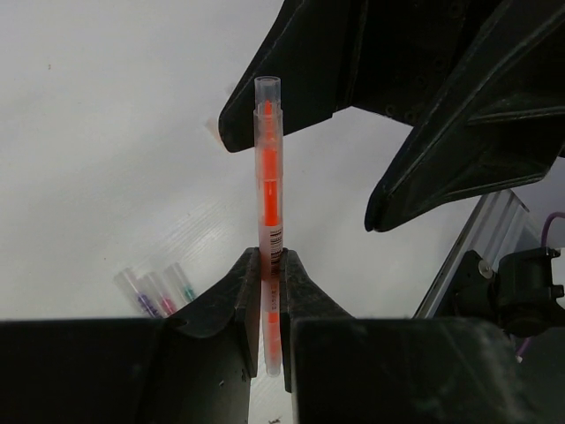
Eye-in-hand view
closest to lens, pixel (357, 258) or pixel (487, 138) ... pixel (487, 138)
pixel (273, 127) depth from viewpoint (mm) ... 114
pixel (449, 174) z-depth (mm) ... 96
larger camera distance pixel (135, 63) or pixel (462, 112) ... pixel (135, 63)
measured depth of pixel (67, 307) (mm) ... 296
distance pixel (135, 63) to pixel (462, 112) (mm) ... 430
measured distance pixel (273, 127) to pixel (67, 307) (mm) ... 281
